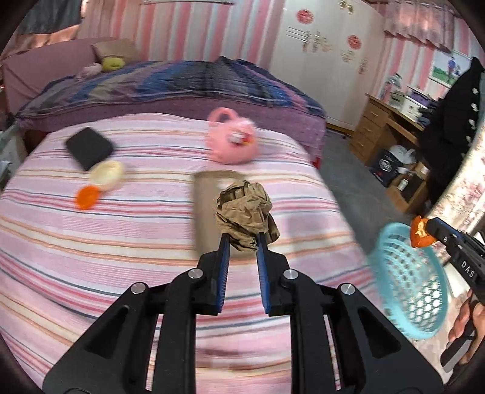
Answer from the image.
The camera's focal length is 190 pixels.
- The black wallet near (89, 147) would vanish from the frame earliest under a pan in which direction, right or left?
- right
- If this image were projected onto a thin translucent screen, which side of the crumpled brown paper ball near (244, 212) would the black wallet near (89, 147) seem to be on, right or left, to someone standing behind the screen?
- right
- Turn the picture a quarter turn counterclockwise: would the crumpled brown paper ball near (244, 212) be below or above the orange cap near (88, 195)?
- above
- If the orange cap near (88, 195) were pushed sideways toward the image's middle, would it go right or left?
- right
